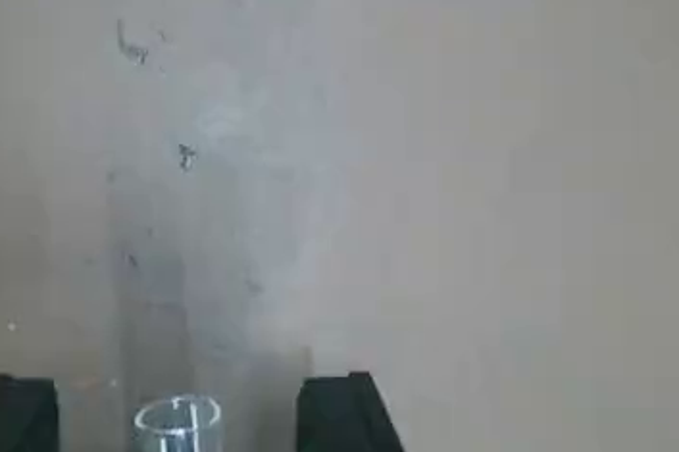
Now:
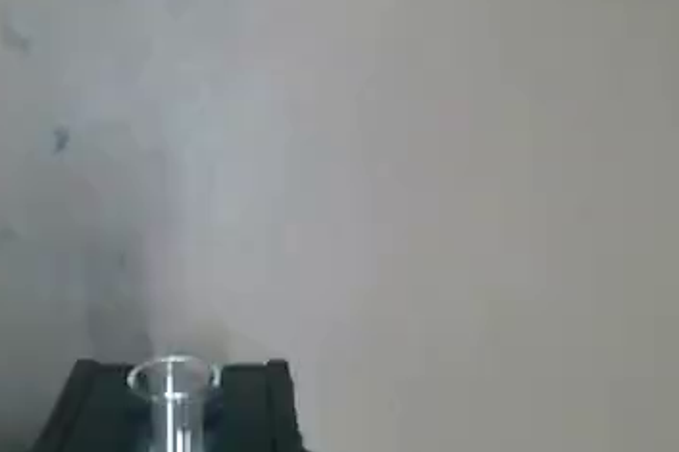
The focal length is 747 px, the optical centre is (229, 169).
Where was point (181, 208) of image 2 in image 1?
[309, 230]
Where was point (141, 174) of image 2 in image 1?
[265, 193]
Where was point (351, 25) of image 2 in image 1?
[487, 31]
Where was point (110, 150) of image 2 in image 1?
[232, 168]
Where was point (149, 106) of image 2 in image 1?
[272, 120]
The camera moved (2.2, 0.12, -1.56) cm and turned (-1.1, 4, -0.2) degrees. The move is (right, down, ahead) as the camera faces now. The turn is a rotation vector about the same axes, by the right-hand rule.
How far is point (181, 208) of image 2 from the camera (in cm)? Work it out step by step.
In image 1: (309, 230)
Lens distortion: small
Without the rotation = (309, 230) rotated by (1.1, -4, 0.2) degrees = (256, 215)
Shift in x = 256 - 181 = 75 px
Pixels from centre = 256 - 229 = 27 px
Depth = (focal length · move right - pixels from centre · move ahead) / shift = (747 · 2.2 - 27 · (-1.56)) / 75 = (1643.4 - (-42.12)) / 75 = 1685.52 / 75 = 22.5 cm
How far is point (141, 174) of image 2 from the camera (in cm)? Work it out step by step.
In image 1: (265, 193)
Lens distortion: small
Without the rotation = (265, 193) rotated by (1.1, -4, 0.2) degrees = (213, 179)
Shift in x = 213 - 141 = 72 px
Pixels from centre = 213 - 229 = -16 px
Depth = (focal length · move right - pixels from centre · move ahead) / shift = (747 · 2.2 - (-16) · (-1.56)) / 72 = (1643.4 - 24.96) / 72 = 1618.44 / 72 = 22.5 cm
